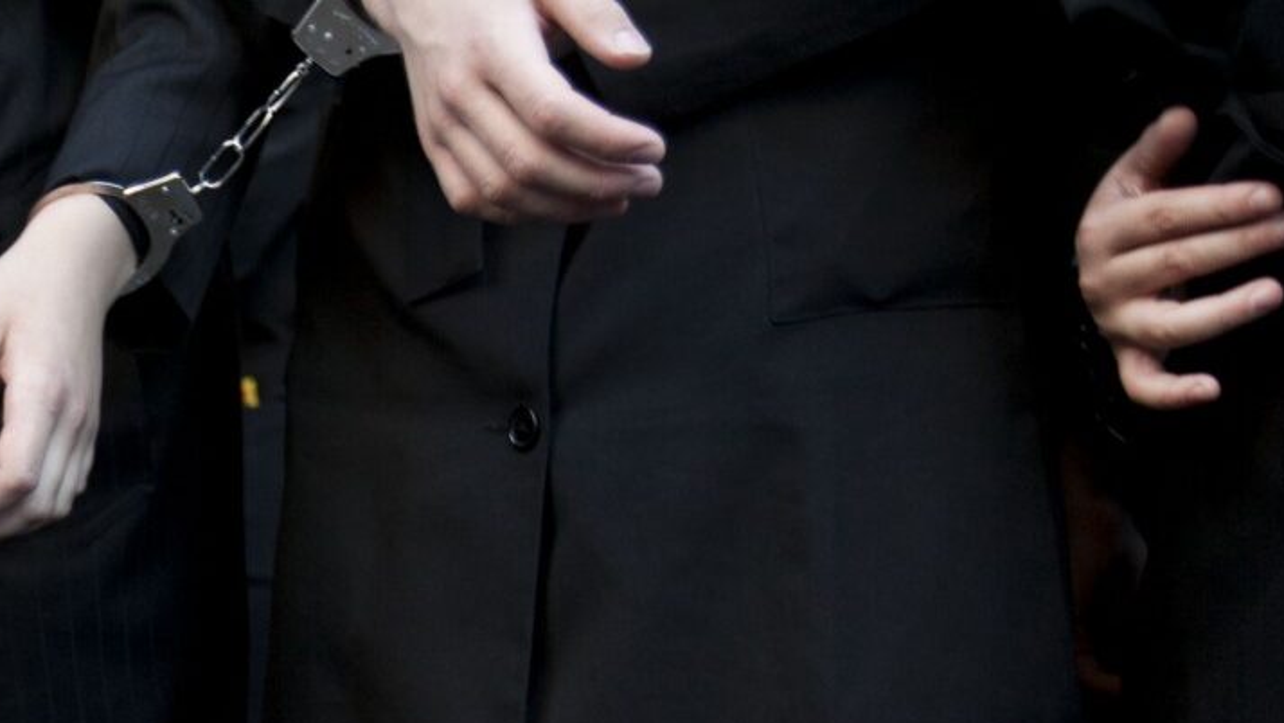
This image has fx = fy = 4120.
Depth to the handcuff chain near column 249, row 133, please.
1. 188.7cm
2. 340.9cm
1

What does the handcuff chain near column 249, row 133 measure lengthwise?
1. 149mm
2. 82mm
2

